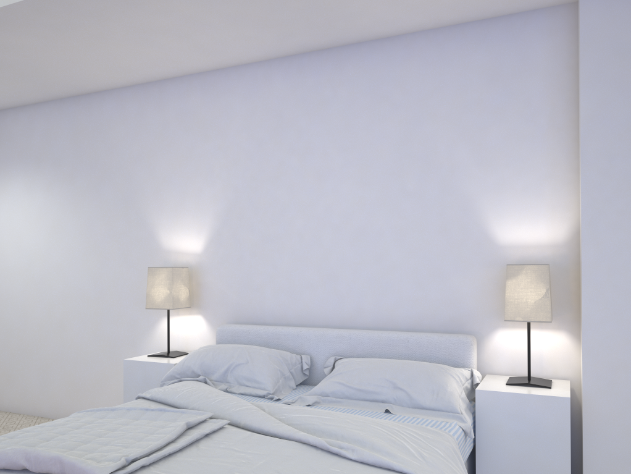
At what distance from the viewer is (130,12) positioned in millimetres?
2913

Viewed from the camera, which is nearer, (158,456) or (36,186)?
(158,456)

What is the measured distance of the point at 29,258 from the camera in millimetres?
4403

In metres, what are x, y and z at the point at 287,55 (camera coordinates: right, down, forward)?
(-0.18, -1.13, 3.50)

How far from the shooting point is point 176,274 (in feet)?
11.5

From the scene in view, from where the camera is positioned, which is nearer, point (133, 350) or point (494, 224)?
point (494, 224)

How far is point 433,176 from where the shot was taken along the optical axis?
10.1ft

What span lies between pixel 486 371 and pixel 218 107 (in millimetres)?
2358

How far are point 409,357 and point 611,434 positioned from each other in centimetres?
99

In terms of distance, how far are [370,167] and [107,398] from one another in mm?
2574

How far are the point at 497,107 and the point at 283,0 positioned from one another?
1.24 metres

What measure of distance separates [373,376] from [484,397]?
0.52 meters

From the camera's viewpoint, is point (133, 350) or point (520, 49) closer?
point (520, 49)

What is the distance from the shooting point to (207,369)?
3.01m

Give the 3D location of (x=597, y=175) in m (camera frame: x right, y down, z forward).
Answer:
(1.26, -0.27, 2.46)

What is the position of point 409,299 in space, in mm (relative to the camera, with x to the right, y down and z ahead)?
(533, 354, 3082)

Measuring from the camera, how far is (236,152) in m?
3.62

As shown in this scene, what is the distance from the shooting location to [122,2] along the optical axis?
281 centimetres

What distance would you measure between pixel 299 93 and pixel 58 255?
2.32 m

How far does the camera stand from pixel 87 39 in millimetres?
3238

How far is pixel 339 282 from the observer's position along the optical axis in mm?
3268

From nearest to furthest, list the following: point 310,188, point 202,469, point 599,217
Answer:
point 202,469 → point 599,217 → point 310,188

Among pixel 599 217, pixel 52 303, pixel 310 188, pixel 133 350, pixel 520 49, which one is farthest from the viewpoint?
pixel 52 303
